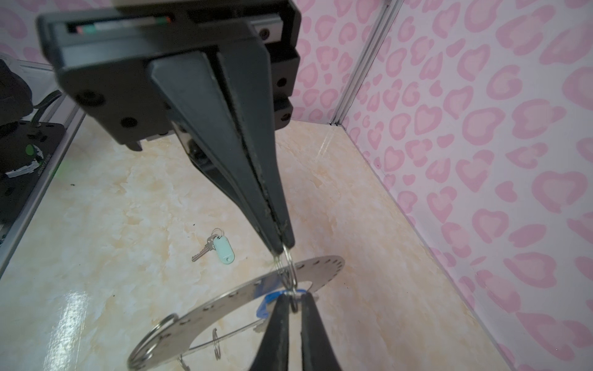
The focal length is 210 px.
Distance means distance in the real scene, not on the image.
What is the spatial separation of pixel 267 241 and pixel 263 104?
52mm

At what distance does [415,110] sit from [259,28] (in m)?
0.590

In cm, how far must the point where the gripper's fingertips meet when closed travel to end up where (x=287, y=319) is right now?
2.2

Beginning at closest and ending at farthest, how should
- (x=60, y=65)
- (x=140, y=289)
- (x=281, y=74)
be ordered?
(x=60, y=65) → (x=281, y=74) → (x=140, y=289)

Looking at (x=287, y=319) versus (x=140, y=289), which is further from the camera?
(x=140, y=289)

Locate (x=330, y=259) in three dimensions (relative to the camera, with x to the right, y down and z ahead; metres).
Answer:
(0.020, 0.039, 0.118)

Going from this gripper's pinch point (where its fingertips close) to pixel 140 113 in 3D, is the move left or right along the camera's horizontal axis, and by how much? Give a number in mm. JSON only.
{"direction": "left", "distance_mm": 70}

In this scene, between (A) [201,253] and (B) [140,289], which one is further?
(A) [201,253]

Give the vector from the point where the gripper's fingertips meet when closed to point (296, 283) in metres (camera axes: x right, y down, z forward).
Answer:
(0.000, -0.010, -0.002)

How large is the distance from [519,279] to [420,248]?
162 mm

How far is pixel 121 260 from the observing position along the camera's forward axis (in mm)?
287

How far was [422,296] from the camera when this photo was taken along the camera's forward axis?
408 millimetres

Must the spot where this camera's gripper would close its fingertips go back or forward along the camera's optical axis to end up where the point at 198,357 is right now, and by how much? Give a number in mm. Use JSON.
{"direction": "forward", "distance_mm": 153}

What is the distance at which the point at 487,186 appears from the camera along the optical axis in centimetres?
42.6

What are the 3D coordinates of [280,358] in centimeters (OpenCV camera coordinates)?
(-0.4, 4.7, 6.1)

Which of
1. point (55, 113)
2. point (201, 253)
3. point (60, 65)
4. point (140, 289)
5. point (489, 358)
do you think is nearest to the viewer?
point (60, 65)

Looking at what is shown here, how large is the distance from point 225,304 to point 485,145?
557mm

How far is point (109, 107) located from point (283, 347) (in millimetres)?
104

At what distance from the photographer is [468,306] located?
17.15 inches

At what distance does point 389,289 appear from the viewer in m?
0.392

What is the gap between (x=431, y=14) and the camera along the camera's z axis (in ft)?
1.704

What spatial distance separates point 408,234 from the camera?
1.677 feet

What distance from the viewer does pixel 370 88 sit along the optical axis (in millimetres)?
699

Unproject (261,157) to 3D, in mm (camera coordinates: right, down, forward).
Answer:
(-13, -11, 82)

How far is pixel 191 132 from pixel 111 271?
1.020 ft

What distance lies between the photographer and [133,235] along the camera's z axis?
31.2cm

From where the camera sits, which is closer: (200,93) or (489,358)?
(200,93)
